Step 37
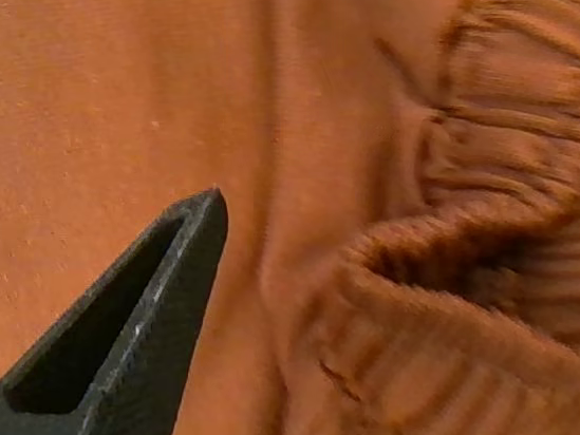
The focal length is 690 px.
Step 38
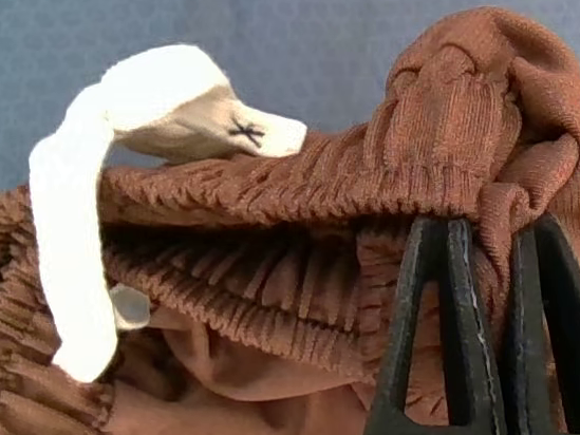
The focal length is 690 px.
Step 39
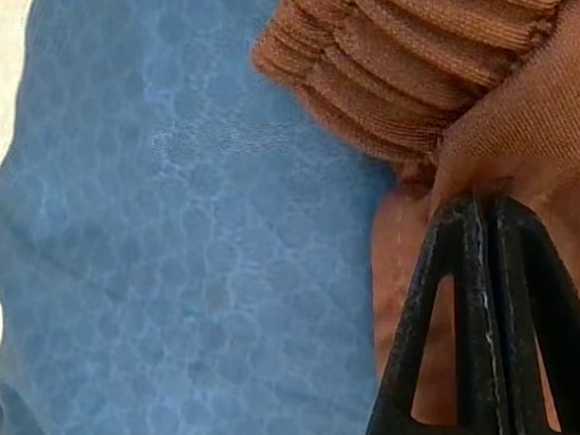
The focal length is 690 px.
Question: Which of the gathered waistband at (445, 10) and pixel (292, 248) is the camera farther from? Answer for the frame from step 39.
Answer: Pixel (292, 248)

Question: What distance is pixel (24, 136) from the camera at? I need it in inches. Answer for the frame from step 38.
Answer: 9.6 inches

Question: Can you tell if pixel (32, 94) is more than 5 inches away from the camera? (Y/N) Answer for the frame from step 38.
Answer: Y

